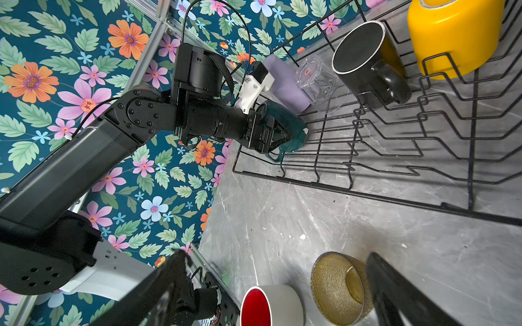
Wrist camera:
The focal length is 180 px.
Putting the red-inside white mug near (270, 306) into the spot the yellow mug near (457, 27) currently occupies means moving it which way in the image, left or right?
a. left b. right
b. right
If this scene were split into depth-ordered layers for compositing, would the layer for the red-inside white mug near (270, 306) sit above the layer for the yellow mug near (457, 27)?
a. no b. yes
a. no
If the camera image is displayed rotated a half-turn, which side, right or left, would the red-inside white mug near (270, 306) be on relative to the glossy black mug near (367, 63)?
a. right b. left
a. right
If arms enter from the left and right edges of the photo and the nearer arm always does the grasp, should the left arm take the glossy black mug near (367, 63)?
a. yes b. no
b. no
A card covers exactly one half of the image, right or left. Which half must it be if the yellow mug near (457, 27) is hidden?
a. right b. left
a. right
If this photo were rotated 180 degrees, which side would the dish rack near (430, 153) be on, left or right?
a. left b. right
a. left
